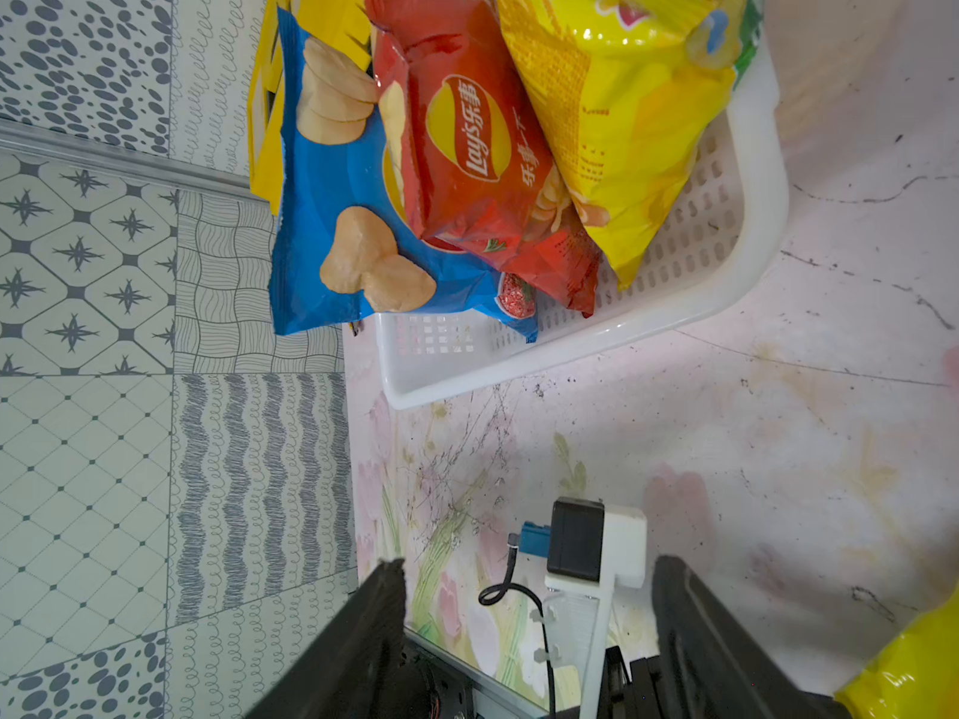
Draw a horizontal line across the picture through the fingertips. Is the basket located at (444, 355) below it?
no
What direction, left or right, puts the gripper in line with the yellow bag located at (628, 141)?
right
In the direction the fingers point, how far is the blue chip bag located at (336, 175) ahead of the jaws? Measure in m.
0.179 m
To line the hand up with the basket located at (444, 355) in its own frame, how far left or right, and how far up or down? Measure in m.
left: 0.085 m, then down: 0.097 m
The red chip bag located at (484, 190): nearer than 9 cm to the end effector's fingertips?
no
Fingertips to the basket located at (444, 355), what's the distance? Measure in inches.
12.8 in
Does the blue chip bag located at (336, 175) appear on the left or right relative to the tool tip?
left
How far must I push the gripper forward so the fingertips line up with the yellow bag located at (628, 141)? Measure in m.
0.118 m
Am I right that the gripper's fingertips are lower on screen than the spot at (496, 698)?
no
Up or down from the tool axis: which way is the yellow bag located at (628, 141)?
up
